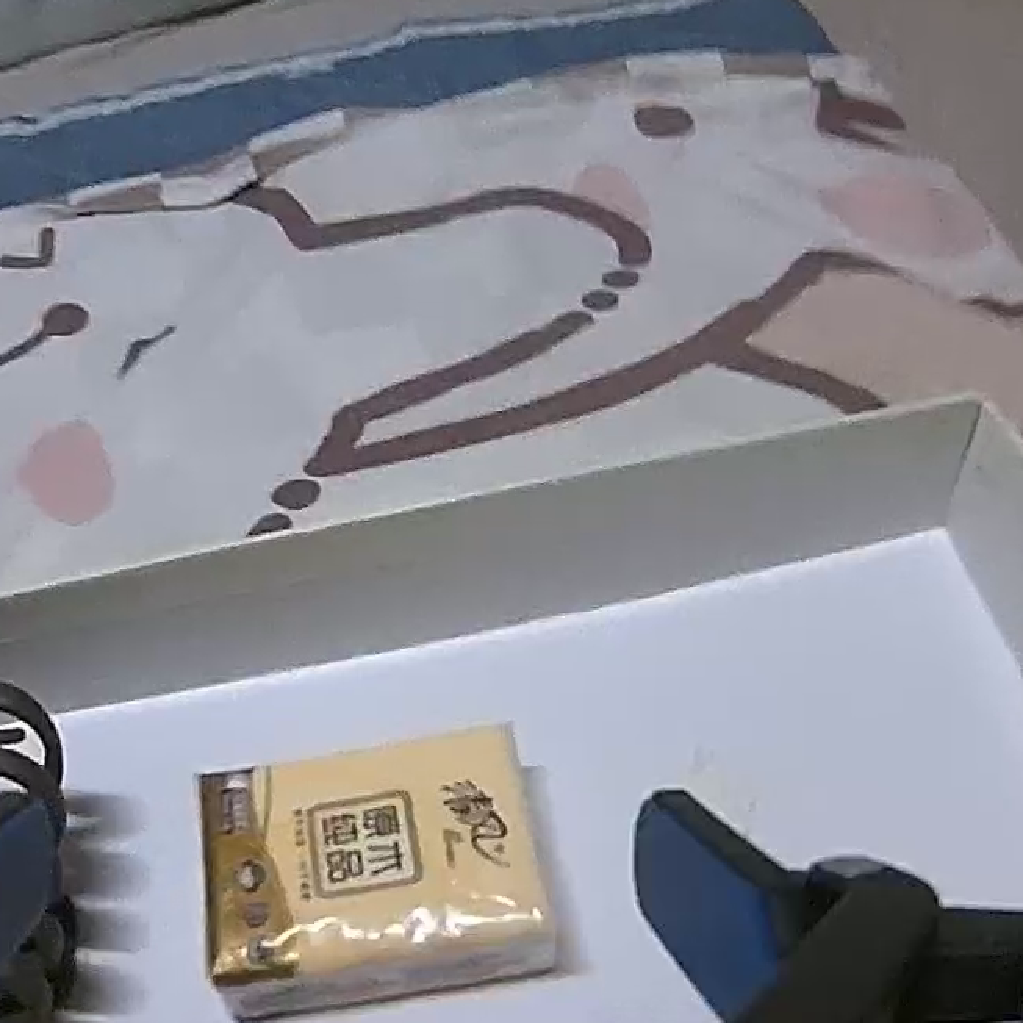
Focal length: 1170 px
**Compared with the white shallow box seen at <861, 632>, which side is the small yellow packet on in the image, left or right?**
left

**width of the small yellow packet less than 100 mm?**
yes

**Considering only the image's vertical axis, to reach the small yellow packet, which way does the white shallow box seen at <861, 632> need to move?**
down

